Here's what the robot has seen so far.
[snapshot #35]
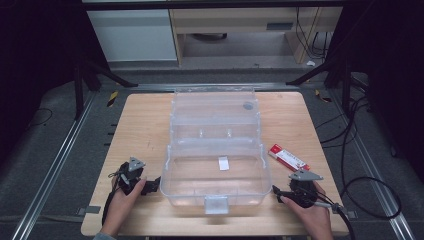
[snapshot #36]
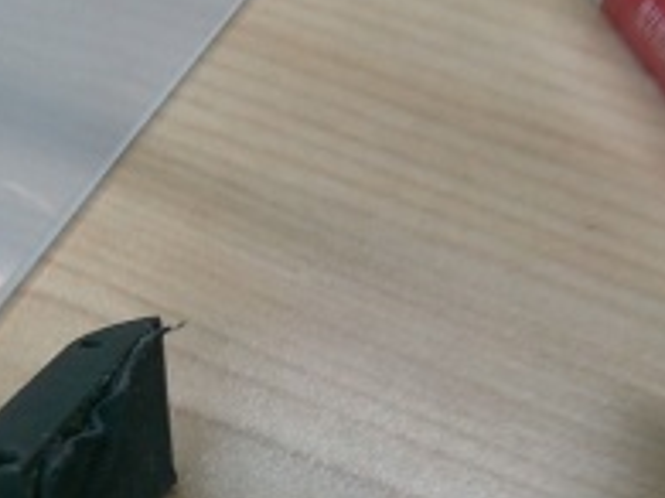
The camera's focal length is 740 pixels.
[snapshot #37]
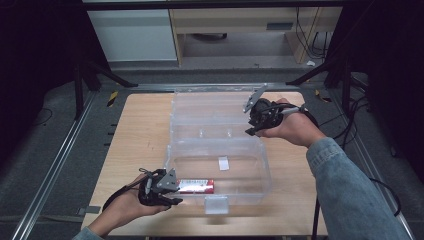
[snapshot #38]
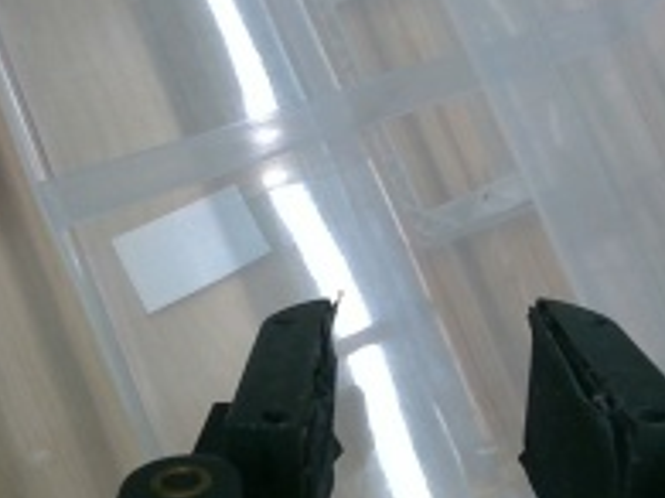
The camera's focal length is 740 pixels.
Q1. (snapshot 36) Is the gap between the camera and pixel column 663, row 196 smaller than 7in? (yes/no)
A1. Yes.

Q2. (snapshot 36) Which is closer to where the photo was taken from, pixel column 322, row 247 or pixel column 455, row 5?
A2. Pixel column 322, row 247.

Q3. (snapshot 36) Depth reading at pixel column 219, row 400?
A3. Approximately 4.3in.

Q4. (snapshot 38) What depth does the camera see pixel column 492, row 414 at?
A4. Approximately 11.4in.

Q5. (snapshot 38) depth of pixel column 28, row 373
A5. Approximately 10.7in.

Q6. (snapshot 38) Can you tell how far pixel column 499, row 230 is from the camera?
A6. Approximately 12.2in.

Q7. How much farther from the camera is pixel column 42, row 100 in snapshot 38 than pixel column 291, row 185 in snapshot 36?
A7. 6.5in.

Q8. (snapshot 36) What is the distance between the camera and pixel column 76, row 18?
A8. Approximately 6.1in.

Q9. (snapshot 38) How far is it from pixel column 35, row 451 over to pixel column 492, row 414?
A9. Approximately 6.8in.

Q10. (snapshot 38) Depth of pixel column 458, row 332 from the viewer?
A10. Approximately 11.6in.

